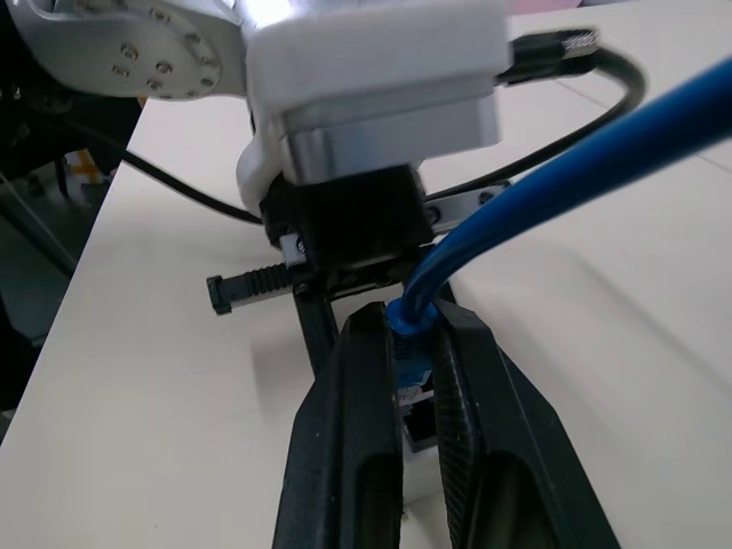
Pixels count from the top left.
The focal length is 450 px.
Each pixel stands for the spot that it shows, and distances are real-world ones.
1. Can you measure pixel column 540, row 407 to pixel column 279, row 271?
Approximately 107 mm.
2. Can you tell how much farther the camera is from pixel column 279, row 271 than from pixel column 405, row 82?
The gap is 83 mm.
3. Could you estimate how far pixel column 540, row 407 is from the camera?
Approximately 66 mm.
